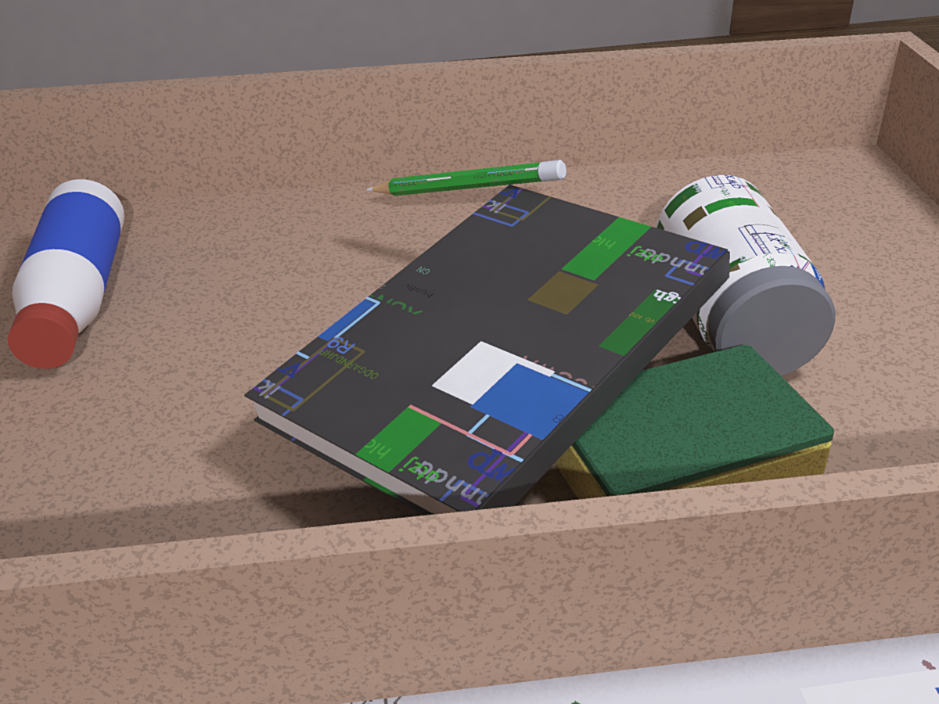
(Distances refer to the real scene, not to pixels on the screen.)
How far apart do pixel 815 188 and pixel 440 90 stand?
9.56 inches

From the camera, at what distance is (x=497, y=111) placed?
662 mm

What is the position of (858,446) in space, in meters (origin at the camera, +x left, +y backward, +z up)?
(-0.173, -0.468, -0.042)

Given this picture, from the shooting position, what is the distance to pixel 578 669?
1.231 ft

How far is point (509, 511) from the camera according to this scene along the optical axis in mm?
339

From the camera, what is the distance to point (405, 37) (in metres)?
2.843

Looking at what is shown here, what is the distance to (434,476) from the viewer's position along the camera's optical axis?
15.57 inches

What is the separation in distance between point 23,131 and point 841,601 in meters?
0.524

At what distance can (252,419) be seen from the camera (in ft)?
1.609

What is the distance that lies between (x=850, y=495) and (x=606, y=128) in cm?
38.8

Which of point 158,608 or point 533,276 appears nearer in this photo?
point 158,608

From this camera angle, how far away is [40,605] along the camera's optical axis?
32.2 cm

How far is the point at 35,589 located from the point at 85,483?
0.145 m

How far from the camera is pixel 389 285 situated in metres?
0.494

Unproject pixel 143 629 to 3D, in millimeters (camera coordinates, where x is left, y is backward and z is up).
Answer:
(103, -334, -88)

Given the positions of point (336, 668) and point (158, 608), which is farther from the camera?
point (336, 668)
